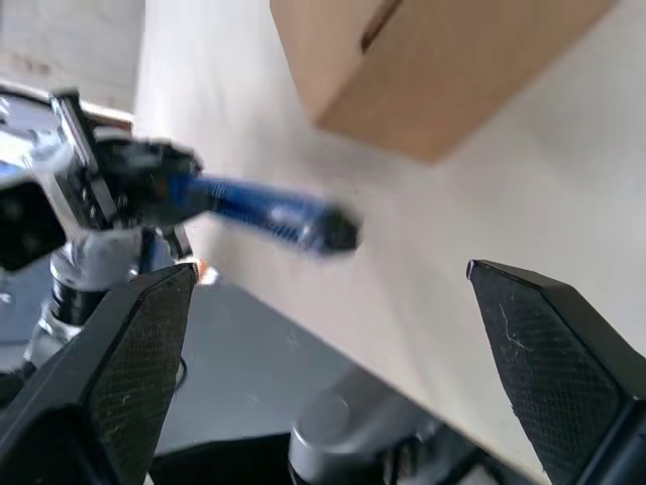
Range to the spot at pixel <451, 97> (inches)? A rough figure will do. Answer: ~5 in
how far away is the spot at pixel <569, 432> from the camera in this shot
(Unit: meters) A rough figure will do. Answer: ~0.07 m
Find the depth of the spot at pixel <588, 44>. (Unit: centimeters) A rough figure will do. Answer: ~12 cm
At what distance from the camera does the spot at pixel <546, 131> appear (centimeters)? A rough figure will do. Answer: ~13 cm
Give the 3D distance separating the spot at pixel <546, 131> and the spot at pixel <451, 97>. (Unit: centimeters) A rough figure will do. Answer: ~3 cm
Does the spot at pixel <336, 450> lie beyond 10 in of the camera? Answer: Yes
